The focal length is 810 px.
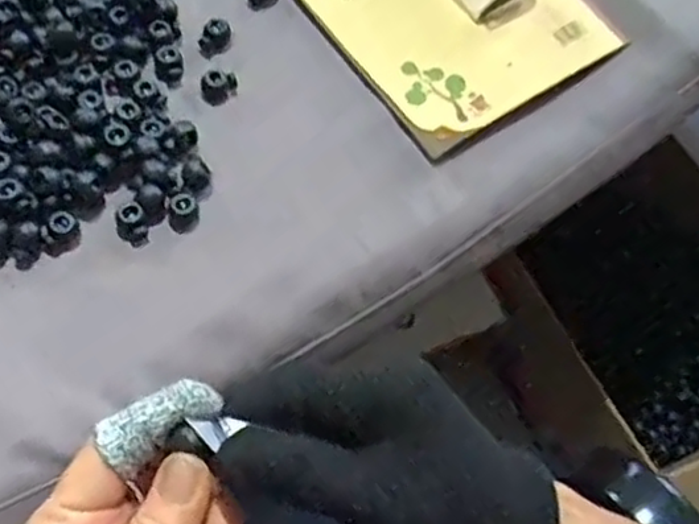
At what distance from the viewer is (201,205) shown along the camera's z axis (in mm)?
409

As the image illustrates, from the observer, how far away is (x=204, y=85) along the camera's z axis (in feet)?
1.429

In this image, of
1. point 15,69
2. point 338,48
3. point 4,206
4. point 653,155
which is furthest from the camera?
point 653,155

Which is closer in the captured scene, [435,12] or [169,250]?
[169,250]

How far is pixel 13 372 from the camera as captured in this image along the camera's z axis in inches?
14.12

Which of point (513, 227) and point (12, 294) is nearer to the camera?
point (12, 294)

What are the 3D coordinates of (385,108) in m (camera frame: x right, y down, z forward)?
(0.018, -0.083, 0.451)

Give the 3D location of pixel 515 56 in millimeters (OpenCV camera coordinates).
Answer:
(91, -115, 468)

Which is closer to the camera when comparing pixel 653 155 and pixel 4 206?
pixel 4 206

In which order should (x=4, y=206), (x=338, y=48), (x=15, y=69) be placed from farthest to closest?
(x=338, y=48)
(x=15, y=69)
(x=4, y=206)

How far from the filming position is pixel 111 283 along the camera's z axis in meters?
0.385

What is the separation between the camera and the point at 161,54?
44.0 cm

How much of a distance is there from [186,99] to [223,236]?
8.7cm

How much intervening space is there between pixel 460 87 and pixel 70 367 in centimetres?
25.4

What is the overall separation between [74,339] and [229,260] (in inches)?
3.27

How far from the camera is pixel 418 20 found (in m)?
0.475

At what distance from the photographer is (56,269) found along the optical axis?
382mm

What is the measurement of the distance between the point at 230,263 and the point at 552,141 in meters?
0.194

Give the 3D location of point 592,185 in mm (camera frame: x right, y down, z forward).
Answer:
(135, -43, 473)

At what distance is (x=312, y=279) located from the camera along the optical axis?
1.301ft

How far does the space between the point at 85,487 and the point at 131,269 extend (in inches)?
5.82

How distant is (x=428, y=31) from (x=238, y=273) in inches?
7.30

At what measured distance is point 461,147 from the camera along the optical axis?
439mm
